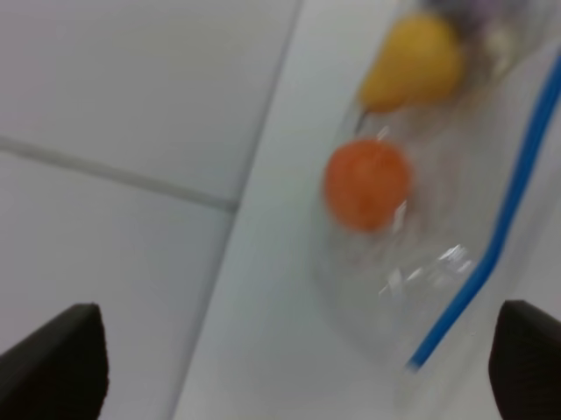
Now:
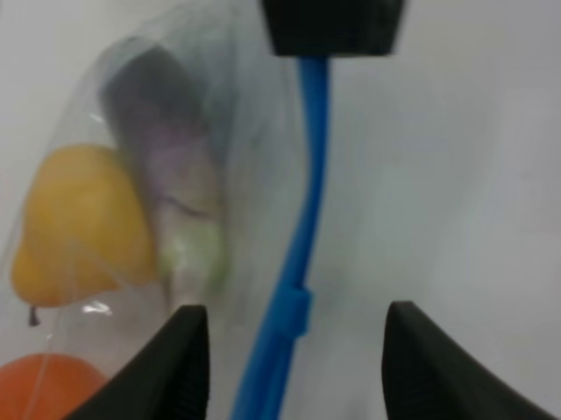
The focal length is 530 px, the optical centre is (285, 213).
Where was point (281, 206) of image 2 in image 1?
[539, 80]
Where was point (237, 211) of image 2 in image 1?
[513, 81]
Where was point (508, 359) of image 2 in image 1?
out of view
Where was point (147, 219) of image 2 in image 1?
[465, 81]
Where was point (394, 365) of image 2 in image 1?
on the gripper
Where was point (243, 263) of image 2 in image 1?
[515, 109]
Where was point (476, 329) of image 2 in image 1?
out of view
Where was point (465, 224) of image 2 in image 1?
out of view
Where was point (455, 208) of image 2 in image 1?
out of view
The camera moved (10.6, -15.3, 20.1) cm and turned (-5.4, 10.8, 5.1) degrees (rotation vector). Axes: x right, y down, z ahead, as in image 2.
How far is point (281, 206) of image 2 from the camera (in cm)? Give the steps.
Same point in image 1: (539, 80)
Lens distortion: small
Without the rotation = (539, 80) rotated by (5.4, -10.8, -5.1) degrees = (416, 19)
Disparity in y = 19 - 206 = -187 px
Pixels from centre = 19 - 213 = -194 px
Depth = (focal length * move down - pixels from centre * move ahead) / disparity = (530 * (-15.3) - (-194) * 20.1) / (-187) = (-8109 - (-3899.4)) / (-187) = -4209.6 / (-187) = 22.5 cm
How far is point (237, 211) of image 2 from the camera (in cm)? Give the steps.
Same point in image 1: (513, 81)
Lens distortion: small
Without the rotation = (513, 81) rotated by (5.4, -10.8, -5.1) degrees = (393, 21)
Disparity in y = 21 - 211 = -190 px
Pixels from centre = 21 - 213 = -192 px
Depth = (focal length * move down - pixels from centre * move ahead) / disparity = (530 * (-15.3) - (-192) * 20.1) / (-190) = (-8109 - (-3859.2)) / (-190) = -4249.8 / (-190) = 22.4 cm
